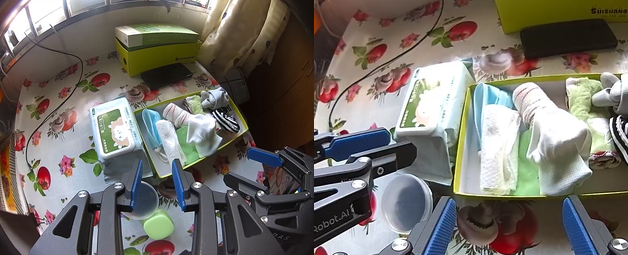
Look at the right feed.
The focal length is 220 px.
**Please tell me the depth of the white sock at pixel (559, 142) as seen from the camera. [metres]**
That's 0.189 m.

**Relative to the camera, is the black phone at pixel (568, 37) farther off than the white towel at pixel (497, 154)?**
yes

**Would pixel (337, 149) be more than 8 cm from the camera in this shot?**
yes

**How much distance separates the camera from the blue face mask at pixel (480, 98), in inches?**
Its depth is about 11.2 in.

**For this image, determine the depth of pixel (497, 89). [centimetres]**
About 29.4 cm.

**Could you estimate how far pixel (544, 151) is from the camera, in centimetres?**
Around 20.1 cm.

